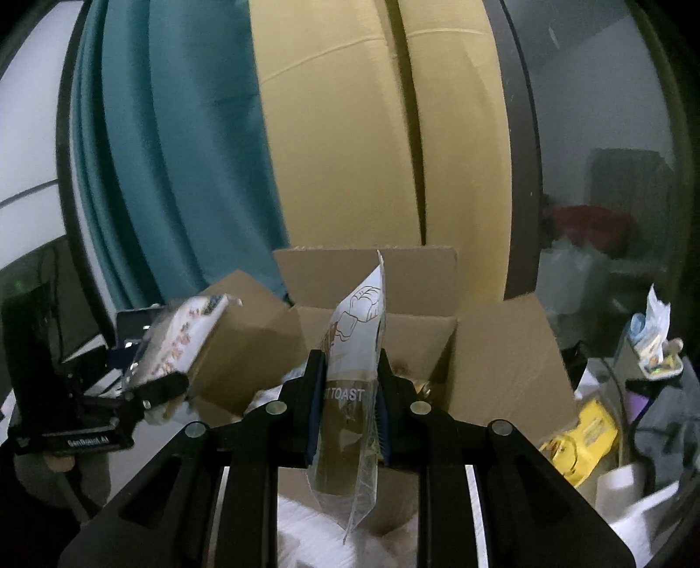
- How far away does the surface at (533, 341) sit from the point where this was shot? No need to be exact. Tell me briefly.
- It's 9 inches away.
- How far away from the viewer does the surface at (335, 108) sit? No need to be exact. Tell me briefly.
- Depth: 10 inches.
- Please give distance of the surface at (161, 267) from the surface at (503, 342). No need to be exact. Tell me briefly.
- That's roughly 23 inches.
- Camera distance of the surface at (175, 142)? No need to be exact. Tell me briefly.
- Its depth is about 12 inches.
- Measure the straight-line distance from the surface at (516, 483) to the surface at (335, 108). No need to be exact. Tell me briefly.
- 13 inches
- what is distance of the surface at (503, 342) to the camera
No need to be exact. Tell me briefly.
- It's about 10 inches away.
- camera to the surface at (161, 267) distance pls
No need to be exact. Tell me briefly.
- Maybe 18 inches.
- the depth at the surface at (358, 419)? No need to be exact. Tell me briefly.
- Depth: 4 inches.
